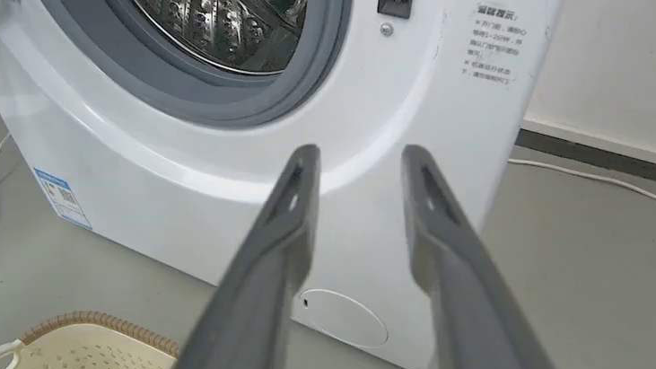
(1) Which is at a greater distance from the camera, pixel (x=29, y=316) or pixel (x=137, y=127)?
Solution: Pixel (x=29, y=316).
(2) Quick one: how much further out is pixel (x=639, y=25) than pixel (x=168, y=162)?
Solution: Approximately 148 mm.
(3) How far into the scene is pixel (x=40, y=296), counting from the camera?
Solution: Approximately 673 mm.
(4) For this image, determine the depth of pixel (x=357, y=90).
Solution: Approximately 335 mm.
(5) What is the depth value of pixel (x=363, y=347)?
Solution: Approximately 576 mm.
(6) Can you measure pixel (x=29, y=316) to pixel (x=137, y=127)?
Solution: Approximately 357 mm.
